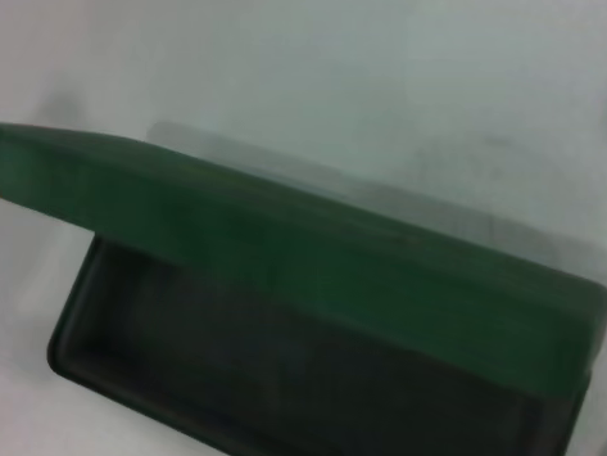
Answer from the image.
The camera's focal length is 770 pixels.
which nearer the surface at (23, 297) or the surface at (433, 215)	surface at (433, 215)
closest to lens, the surface at (57, 247) or the surface at (401, 126)	surface at (401, 126)
distance between the surface at (243, 44) and the surface at (475, 188) (centimeters)	9.5
the surface at (475, 188) depth estimate (centimeters)	23.3
the surface at (158, 111) depth value (centimeters)	27.6
